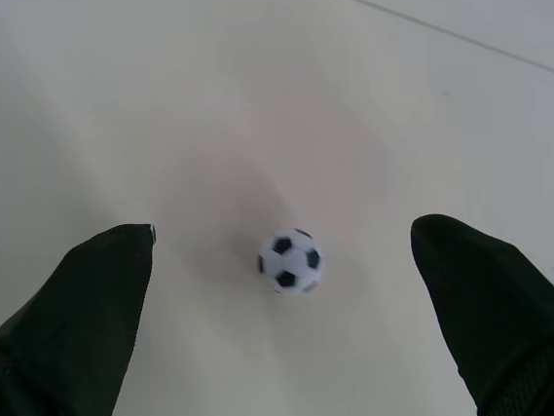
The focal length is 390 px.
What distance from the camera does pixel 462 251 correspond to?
0.260 feet

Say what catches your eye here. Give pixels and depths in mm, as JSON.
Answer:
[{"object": "soccer ball", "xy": [291, 261], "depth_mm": 121}]

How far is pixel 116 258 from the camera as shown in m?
0.077

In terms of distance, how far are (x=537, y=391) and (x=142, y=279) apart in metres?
0.081

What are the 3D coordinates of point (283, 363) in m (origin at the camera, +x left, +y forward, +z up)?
(-0.002, 0.123, -0.050)

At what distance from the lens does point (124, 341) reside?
3.12 inches

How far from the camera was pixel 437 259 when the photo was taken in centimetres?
8.9

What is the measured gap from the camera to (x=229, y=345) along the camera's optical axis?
0.121 metres

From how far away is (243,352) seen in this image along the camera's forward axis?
122 millimetres

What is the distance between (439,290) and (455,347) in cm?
1.3

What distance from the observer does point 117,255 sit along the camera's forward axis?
0.078 m

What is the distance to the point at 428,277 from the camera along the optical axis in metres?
0.094

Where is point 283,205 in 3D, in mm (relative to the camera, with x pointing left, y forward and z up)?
(-3, 149, 1)

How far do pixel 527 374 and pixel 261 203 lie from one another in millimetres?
102
